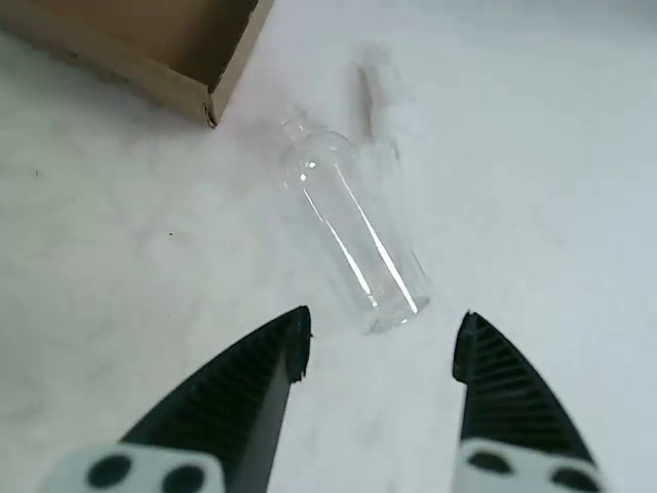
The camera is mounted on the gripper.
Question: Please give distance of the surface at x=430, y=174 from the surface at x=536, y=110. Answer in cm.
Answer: ~8.0 cm

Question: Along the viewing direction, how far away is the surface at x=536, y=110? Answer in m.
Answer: ~0.279 m

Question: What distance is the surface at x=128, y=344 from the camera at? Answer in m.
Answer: ~0.227 m

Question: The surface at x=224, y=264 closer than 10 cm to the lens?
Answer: Nope

